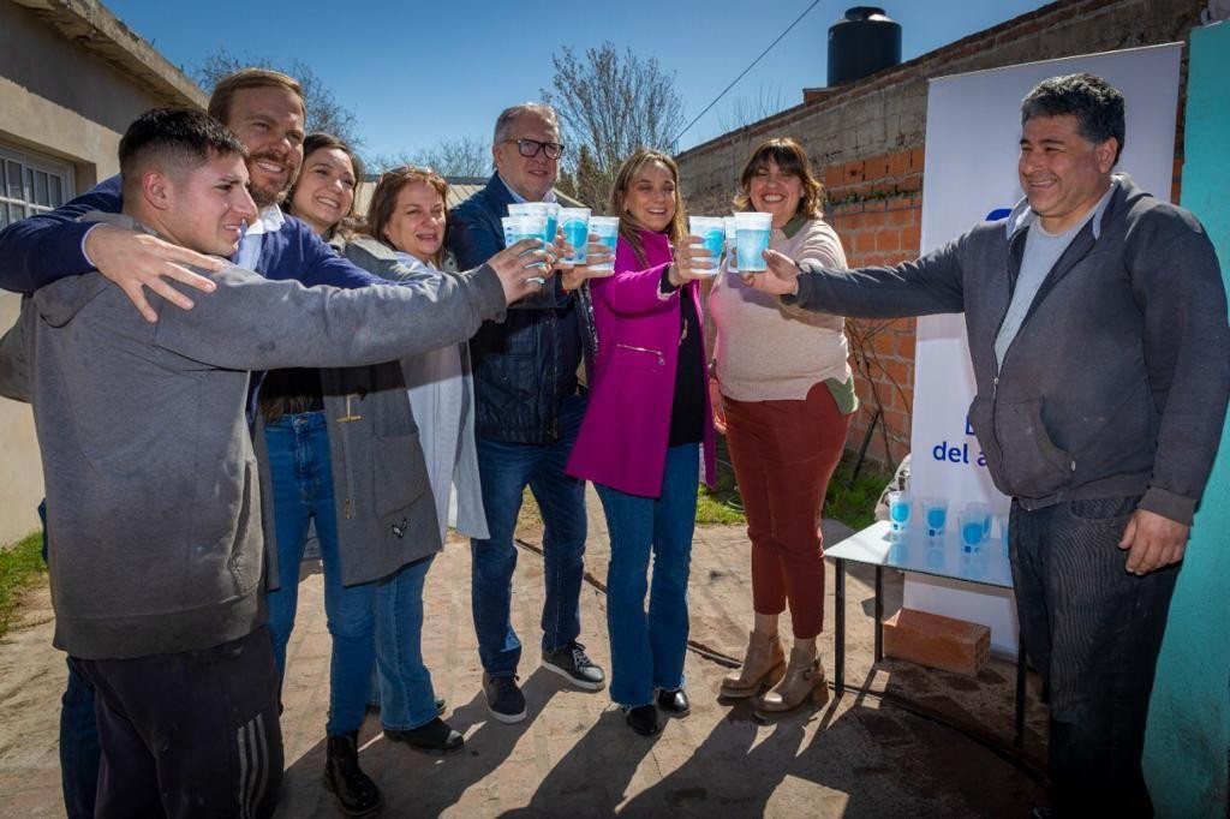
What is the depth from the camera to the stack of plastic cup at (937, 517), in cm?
372.7
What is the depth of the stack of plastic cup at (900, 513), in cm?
385.0
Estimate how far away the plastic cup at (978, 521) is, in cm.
358.4
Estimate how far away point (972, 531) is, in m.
3.553
